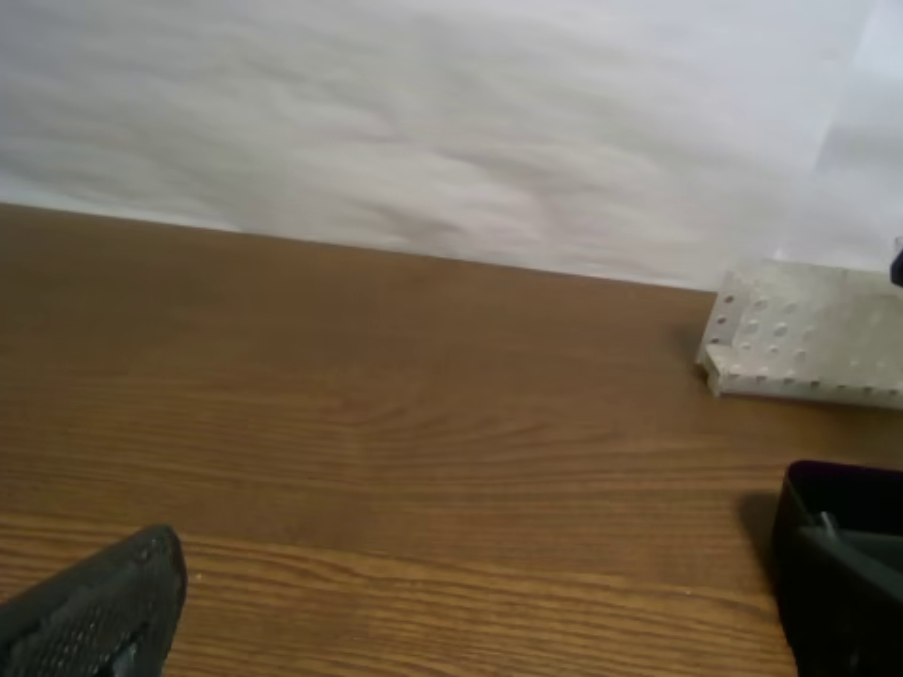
How far is the white rack at 821,335 from the end of the gripper fingers (millimetres)? Number only.
Answer: 440
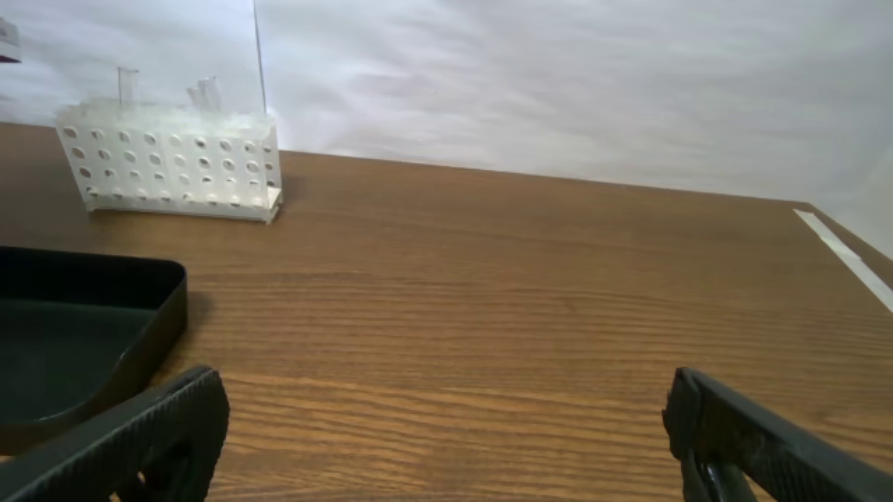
How far is the black tray at 91,306 from the end of the gripper fingers (millimetres)? Number only.
Answer: 353
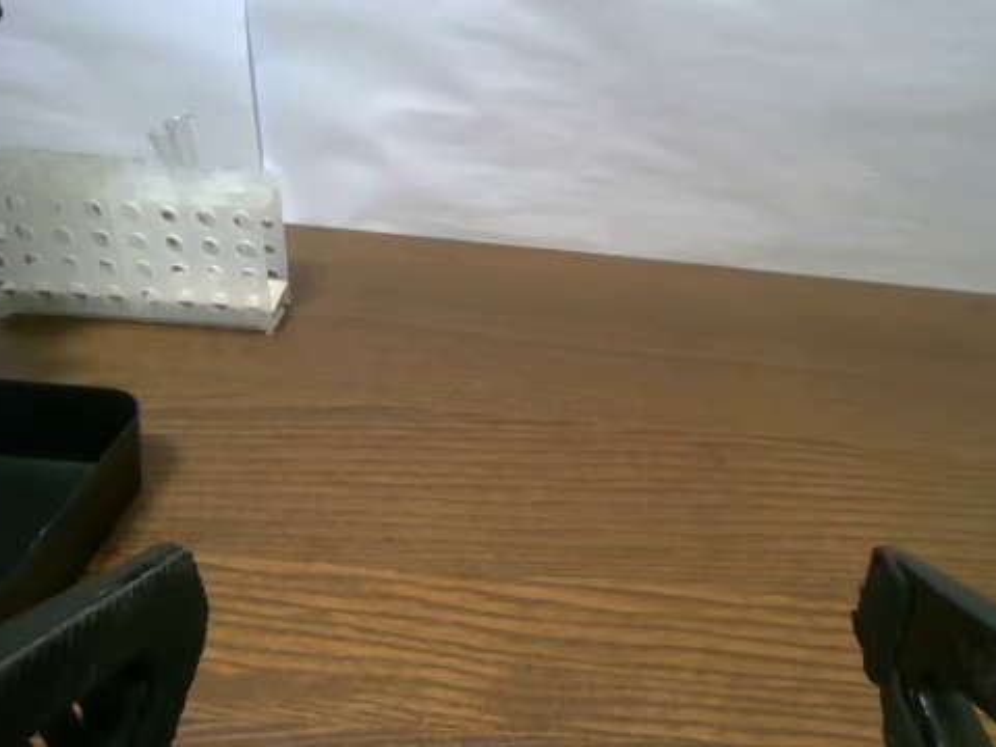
How far is the black tray at 3,457 from the end of the gripper fingers (millimetres)? Number only.
Answer: 352
